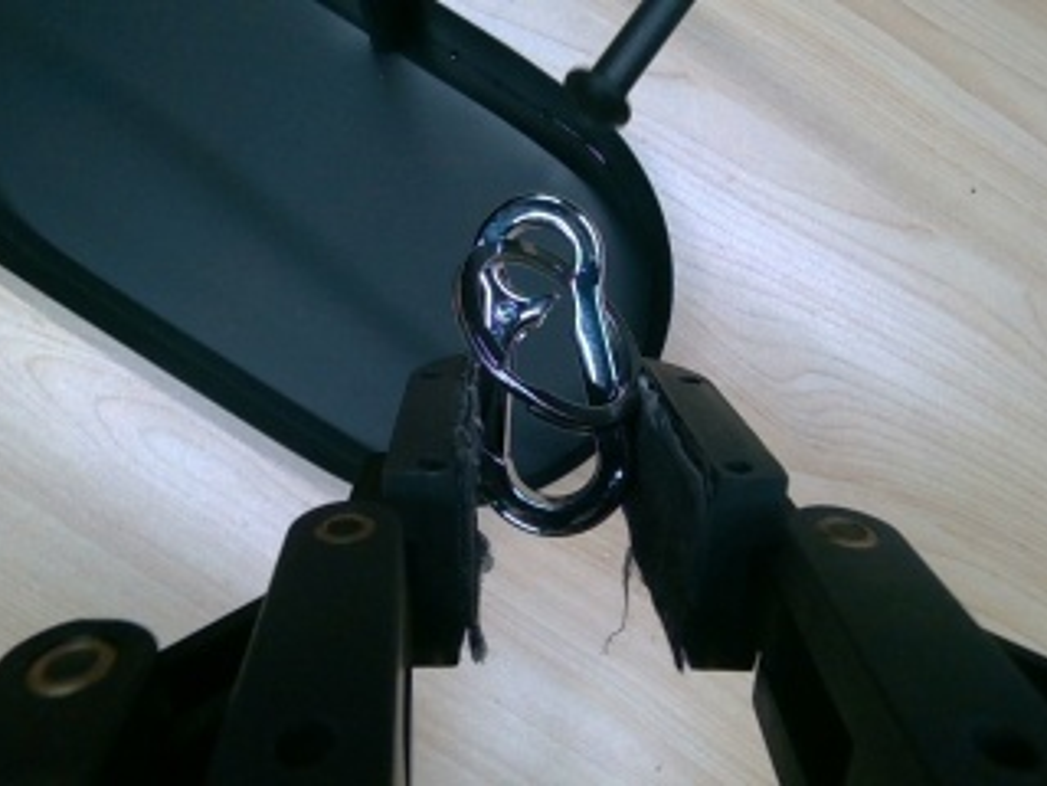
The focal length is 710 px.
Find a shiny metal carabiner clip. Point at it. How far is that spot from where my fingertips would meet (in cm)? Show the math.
Where the fingertips would meet: pixel (551, 447), depth ≈ 11.2 cm
Shiny metal carabiner clip: pixel (610, 352), depth ≈ 9.9 cm
Forward = object depth - fingertip depth = 9.9 - 11.2 = -1.3 cm
Right of the fingertips ≈ 0.7 cm
Down from the fingertips ≈ -1.4 cm
Straight-line distance = √(forward² + right² + down²) = √((-1.3)² + 0.7² + (-1.4)²) = 2.0 cm
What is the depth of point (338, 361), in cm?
26.6
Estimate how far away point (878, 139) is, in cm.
27.4
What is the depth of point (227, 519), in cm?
27.0
